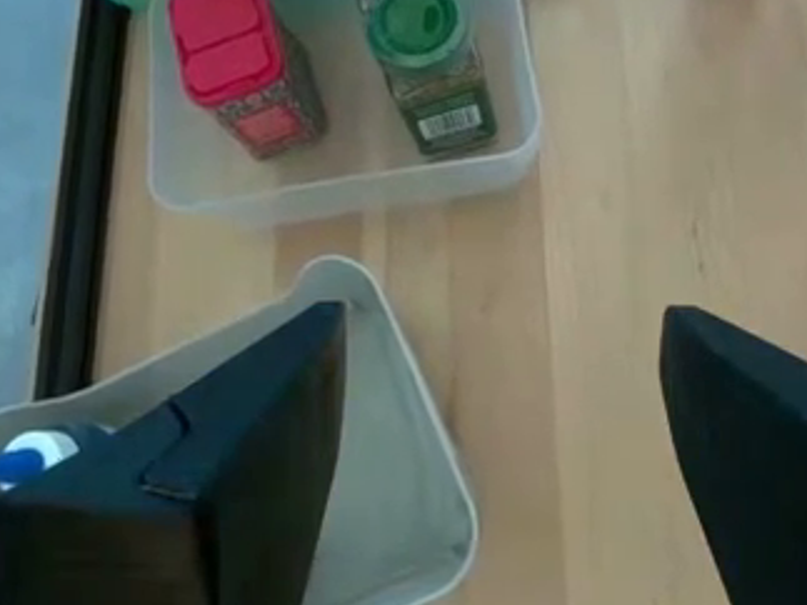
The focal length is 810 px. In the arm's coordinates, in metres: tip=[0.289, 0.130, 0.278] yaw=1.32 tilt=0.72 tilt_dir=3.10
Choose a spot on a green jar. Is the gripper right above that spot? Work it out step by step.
Green jar: at (415, 28)
Spot straight below the gripper: (561, 448)
Offset right in the picture ≈ -0.047 m
Offset up in the picture ≈ 0.160 m
Picture right, in the arm's axes = (cos(yaw), sin(yaw)) = (cos(1.32), sin(1.32)) = (0.248, 0.969)
Picture up, in the arm's axes = (-sin(yaw), cos(yaw)) = (-0.969, 0.248)
Move = offset right × picture right + offset up × picture up = -0.047 × (0.248, 0.969) + 0.160 × (-0.969, 0.248) = (-0.167, -0.006) m
Goal = tip + move = (0.289, 0.130) + (-0.167, -0.006) = (0.122, 0.124) m
Length of the move = √((-0.167)² + (-0.006)²) = 0.167 m
Lined up (within 0.02 m)? 0.167 ≥ 0.02, so no
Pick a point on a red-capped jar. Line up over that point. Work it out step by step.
Red-capped jar: at (238, 53)
Spot straight below the gripper: (561, 448)
Offset right in the picture ≈ -0.134 m
Offset up in the picture ≈ 0.170 m
Picture right, in the arm's axes = (cos(yaw), sin(yaw)) = (cos(1.32), sin(1.32)) = (0.248, 0.969)
Picture up, in the arm's axes = (-sin(yaw), cos(yaw)) = (-0.969, 0.248)
Move = offset right × picture right + offset up × picture up = -0.134 × (0.248, 0.969) + 0.170 × (-0.969, 0.248) = (-0.198, -0.088) m
Goal = tip + move = (0.289, 0.130) + (-0.198, -0.088) = (0.091, 0.042) m
Length of the move = √((-0.198)² + (-0.088)²) = 0.217 m
Lined up already (within 0.02 m)? 0.217 ≥ 0.02, so no
